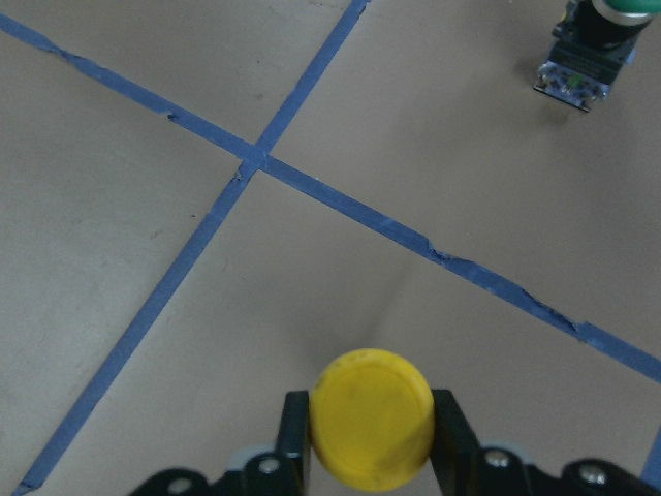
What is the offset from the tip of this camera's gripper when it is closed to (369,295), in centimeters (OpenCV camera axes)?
(0.6, -3.4, 7.7)

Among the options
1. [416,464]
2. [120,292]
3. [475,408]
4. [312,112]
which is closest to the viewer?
[416,464]

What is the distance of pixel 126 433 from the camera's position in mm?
228

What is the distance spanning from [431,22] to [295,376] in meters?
0.212

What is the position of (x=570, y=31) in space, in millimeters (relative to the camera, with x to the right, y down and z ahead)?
(112, -102, 226)

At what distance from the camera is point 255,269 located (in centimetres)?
24.6

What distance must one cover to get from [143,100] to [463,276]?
20.5cm

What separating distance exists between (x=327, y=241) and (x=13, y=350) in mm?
170

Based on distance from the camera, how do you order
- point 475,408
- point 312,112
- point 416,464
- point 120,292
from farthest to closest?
point 312,112
point 120,292
point 475,408
point 416,464

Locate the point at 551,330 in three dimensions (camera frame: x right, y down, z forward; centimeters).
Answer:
(10.3, 3.9, 22.6)

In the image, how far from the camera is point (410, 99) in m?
0.266

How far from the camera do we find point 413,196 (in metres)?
0.250

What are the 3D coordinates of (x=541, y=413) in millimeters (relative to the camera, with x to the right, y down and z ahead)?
(94, 75, 216)

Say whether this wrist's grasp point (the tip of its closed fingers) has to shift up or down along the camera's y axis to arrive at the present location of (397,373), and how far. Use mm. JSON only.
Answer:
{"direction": "up", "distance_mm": 20}

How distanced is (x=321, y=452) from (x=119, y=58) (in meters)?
0.261

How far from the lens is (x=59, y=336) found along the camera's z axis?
24.4cm

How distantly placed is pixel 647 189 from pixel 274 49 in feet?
0.707

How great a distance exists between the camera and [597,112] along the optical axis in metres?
0.255

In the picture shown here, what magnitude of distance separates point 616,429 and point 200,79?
0.915ft

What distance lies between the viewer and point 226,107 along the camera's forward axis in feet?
0.898

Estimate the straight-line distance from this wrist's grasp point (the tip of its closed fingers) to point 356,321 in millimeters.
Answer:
77

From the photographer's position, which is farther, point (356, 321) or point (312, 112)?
point (312, 112)

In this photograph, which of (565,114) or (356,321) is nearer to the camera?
(356,321)

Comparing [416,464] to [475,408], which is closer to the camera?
[416,464]

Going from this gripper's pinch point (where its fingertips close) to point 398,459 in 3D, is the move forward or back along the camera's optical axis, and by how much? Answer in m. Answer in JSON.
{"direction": "back", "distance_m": 0.020}

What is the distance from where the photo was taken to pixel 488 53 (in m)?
0.270

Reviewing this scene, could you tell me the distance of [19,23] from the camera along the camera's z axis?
0.303 metres
